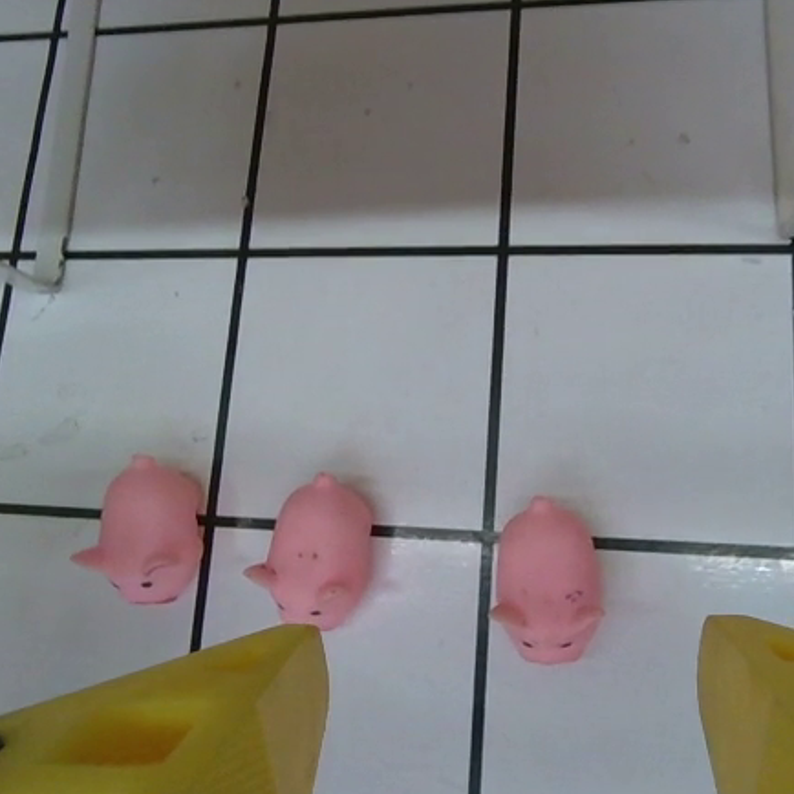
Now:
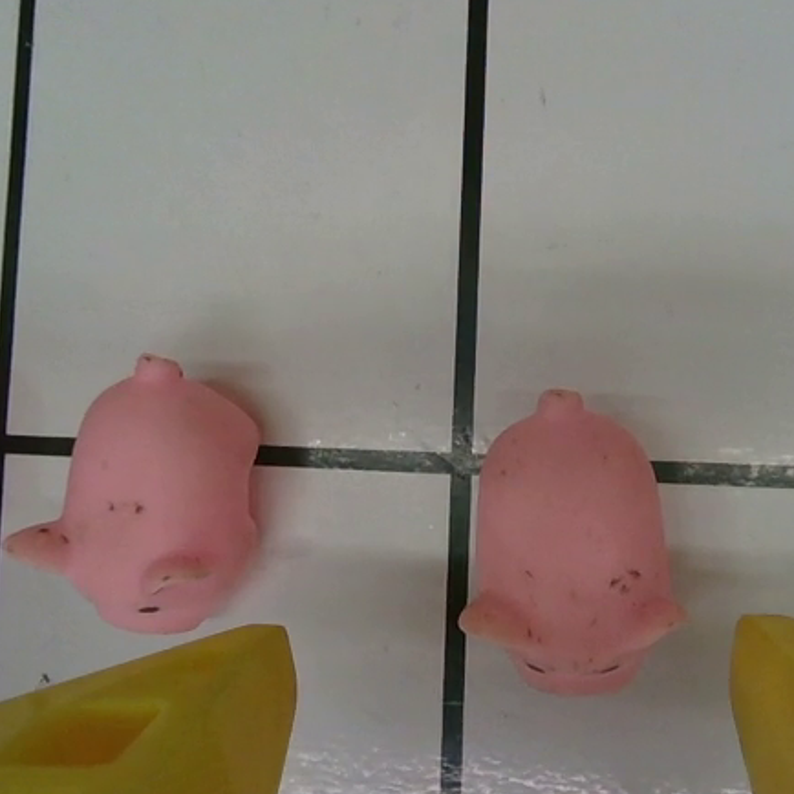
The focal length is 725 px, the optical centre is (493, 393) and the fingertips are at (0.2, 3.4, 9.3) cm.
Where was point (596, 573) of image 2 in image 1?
[559, 590]
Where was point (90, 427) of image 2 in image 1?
[287, 510]
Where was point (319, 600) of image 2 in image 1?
[403, 614]
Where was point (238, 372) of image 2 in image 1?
[359, 481]
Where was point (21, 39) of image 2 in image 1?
[236, 284]
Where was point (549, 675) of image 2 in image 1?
[534, 648]
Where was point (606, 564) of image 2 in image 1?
[564, 586]
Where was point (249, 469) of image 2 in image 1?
[367, 537]
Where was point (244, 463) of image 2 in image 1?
[366, 534]
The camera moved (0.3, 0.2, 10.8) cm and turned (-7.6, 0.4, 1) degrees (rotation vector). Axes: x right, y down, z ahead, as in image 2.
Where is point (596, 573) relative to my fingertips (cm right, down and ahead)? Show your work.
Match in image 1: (559, 590)
Lens distortion: small
Without the rotation = (559, 590) rotated by (7.6, -0.4, -1) degrees = (555, 489)
Shift in y = 489 - 573 = -84 px
Pixels from centre = 489 - 393 = 96 px
Depth = (focal length * move down - pixels from centre * move ahead) / shift = (725 * 0.2 - 96 * 10.8) / (-84) = (145 - 1036.8) / (-84) = -891.8 / (-84) = 10.6 cm
Right of the camera = (x - centre x) * depth / focal length = (596 - 493) * 10.6 / 725 = 1.5 cm
Down from the camera = (y - centre y) * depth / focal length = (573 - 393) * 10.6 / 725 = 2.6 cm
From the fingertips = (right, down, depth) - fingertips = (1.5, 2.6, 10.6) - (0.2, 3.4, 9.3) = (1.3, -0.8, 1.3) cm
Between the fingers? no
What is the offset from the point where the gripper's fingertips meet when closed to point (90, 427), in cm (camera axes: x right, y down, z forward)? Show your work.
Match in image 1: (287, 510)
Lens distortion: small
Without the rotation = (287, 510) rotated by (7.6, -0.4, -1) degrees = (285, 417)
Shift in x = 285 - 90 = 195 px
Pixels from centre = 285 - 493 = -208 px
Depth = (focal length * move right - pixels from centre * move ahead) / shift = (725 * 0.3 - (-208) * 10.8) / 195 = (217.5 - (-2246.4)) / 195 = 2463.9 / 195 = 12.6 cm
Right of the camera = (x - centre x) * depth / focal length = (90 - 493) * 12.6 / 725 = -7.0 cm
Down from the camera = (y - centre y) * depth / focal length = (427 - 393) * 12.6 / 725 = 0.6 cm
From the fingertips = (right, down, depth) - fingertips = (-7.0, 0.6, 12.6) - (0.2, 3.4, 9.3) = (-7.2, -2.8, 3.3) cm
Between the fingers? no
